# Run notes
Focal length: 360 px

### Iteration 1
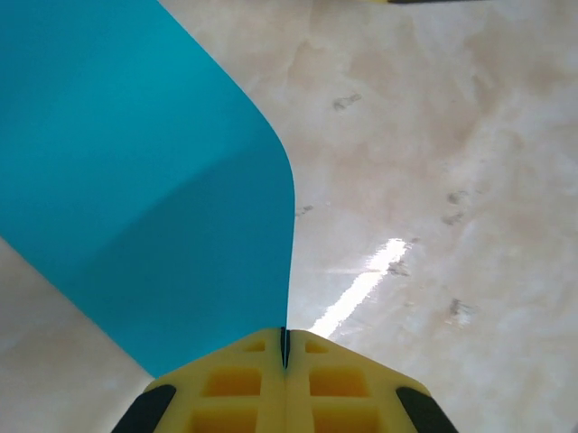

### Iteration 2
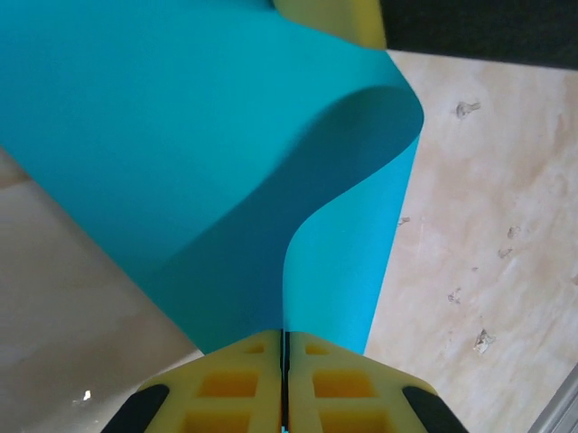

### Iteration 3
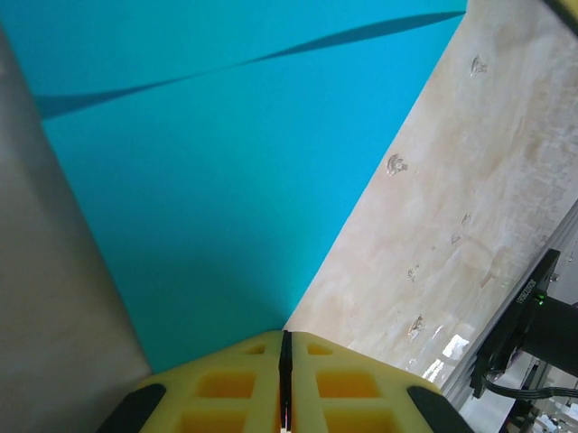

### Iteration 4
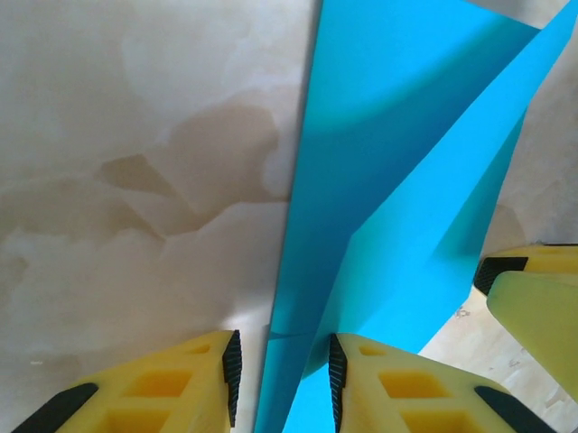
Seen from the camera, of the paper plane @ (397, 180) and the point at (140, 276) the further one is the paper plane @ (397, 180).
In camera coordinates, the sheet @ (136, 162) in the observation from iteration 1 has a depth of 130mm.
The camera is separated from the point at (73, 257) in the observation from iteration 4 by 74mm.
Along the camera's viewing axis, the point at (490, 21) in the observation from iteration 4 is 102mm out.
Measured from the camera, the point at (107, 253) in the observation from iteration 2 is 82mm away.
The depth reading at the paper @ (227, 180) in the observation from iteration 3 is 66mm.
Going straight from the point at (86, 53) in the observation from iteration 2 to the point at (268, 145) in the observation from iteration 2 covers 44mm.
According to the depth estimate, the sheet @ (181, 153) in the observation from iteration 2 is 82mm from the camera.
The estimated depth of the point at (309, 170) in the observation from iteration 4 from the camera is 93mm.
